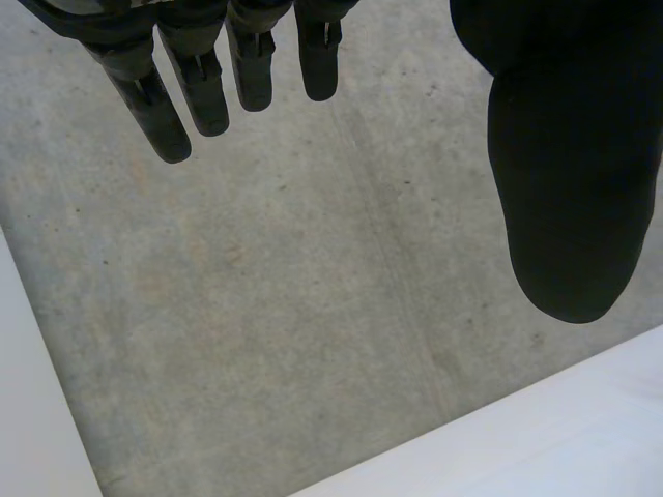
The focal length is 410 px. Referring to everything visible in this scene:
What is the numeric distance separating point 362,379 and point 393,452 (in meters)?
0.134

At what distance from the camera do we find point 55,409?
0.599 meters

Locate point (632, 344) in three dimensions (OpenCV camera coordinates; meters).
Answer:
(0.558, 0.172, 0.750)

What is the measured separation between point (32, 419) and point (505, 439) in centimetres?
68.0

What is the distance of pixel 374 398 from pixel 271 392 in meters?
0.177

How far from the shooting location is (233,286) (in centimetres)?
67.6

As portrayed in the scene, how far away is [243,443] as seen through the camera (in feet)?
2.199

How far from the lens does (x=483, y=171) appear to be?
29.36 inches

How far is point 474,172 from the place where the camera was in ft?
2.434

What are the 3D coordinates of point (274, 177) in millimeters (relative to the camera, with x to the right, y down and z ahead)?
(-99, -126, 690)

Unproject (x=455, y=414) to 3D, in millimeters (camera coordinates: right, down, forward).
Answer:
(219, 291, 722)

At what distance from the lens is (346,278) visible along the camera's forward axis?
2.305 ft

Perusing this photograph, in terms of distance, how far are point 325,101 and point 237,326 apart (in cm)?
41.3

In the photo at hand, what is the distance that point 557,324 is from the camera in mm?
754

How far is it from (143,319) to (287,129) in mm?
394

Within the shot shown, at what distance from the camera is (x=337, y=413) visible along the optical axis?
2.274 ft

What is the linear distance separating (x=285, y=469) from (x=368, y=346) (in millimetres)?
248

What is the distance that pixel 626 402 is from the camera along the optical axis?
0.601m
